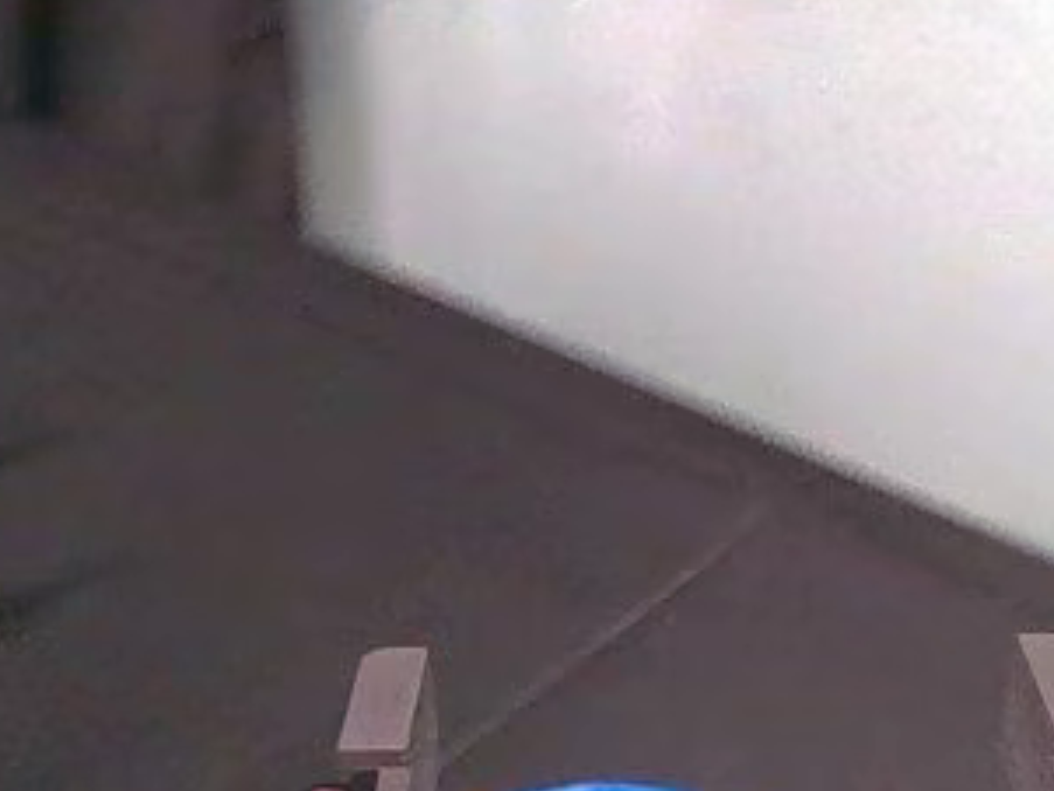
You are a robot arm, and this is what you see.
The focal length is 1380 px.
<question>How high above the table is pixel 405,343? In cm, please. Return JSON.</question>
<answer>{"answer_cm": 0.0}</answer>
